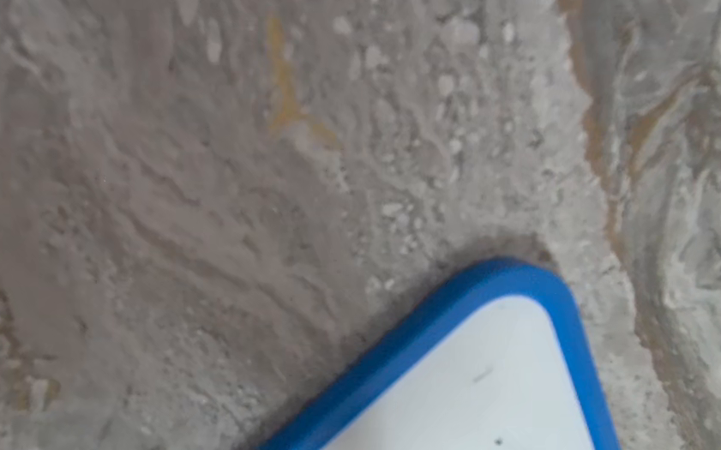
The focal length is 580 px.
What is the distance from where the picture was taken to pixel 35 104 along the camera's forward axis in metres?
0.065

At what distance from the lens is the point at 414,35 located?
9.4cm

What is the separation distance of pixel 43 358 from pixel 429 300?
0.067m

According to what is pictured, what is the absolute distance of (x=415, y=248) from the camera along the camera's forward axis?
0.104 m

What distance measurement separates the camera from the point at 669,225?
0.141m

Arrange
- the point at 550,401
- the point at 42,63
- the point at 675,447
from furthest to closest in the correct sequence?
the point at 675,447 > the point at 550,401 > the point at 42,63

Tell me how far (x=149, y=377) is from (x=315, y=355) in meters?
0.029

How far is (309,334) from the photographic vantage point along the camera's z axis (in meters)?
0.096

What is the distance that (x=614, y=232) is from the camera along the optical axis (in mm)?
132

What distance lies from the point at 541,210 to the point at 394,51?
44mm

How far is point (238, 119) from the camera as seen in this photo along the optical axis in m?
0.081

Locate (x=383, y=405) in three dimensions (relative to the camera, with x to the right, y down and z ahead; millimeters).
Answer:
(3, 31, 107)

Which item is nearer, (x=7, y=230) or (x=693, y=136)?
(x=7, y=230)

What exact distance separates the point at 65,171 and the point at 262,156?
0.028 metres

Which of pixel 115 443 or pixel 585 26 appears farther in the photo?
pixel 585 26

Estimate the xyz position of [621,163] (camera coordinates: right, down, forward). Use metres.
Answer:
(0.047, -0.010, 0.127)

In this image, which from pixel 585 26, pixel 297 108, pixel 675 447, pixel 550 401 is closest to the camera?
pixel 297 108

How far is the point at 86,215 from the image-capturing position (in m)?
0.071

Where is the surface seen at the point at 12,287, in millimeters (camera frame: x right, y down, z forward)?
(-45, 7, 67)

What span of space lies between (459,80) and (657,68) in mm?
45

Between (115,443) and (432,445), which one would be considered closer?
(115,443)

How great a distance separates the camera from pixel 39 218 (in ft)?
0.221
